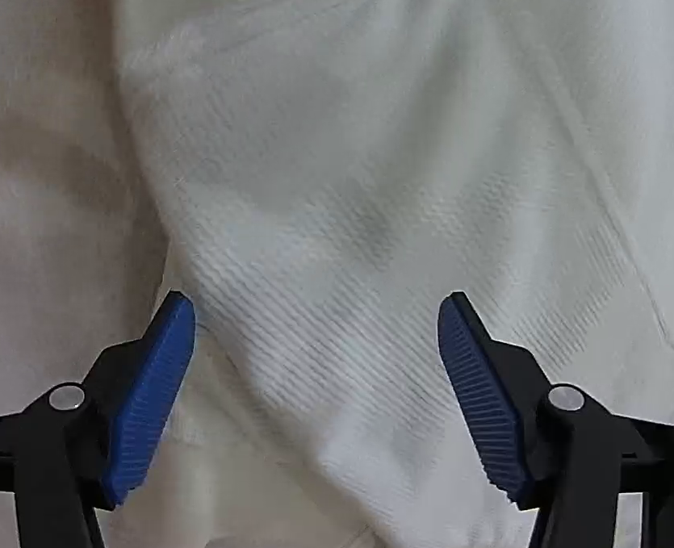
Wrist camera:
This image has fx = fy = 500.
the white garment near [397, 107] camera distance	14.3 cm
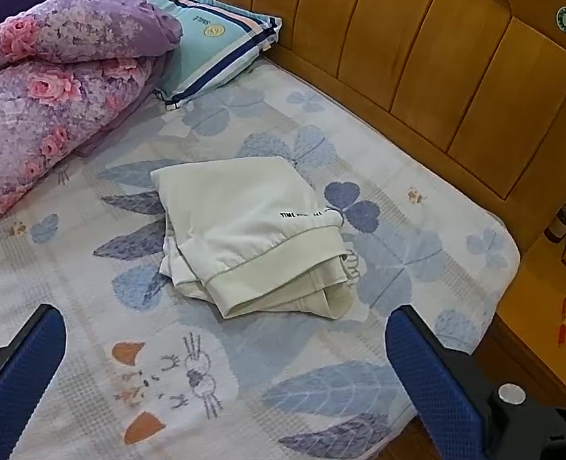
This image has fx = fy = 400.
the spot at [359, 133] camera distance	96.1 cm
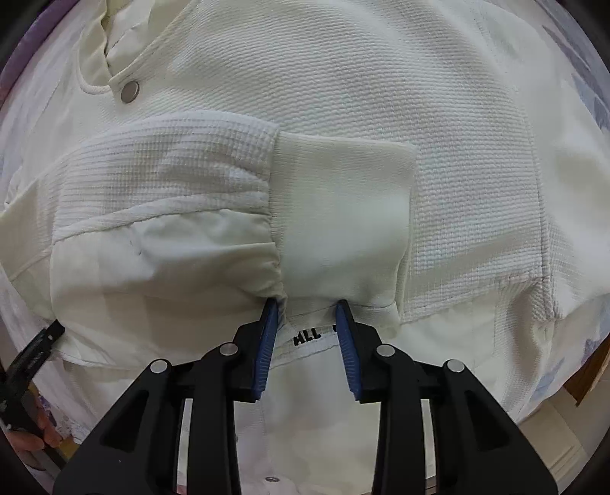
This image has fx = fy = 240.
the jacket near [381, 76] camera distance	9.5 cm
